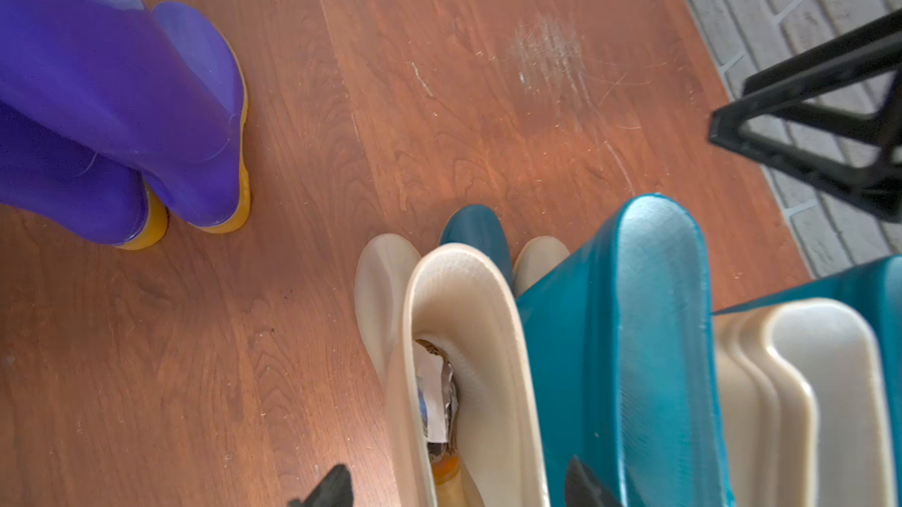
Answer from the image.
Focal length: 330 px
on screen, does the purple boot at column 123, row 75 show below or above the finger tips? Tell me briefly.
In the image, the purple boot at column 123, row 75 is above the finger tips.

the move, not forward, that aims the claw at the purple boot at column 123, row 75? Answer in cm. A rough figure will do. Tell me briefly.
That's 19 cm to the left and 10 cm up.

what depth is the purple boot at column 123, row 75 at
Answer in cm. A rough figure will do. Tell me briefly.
The depth is 19 cm.

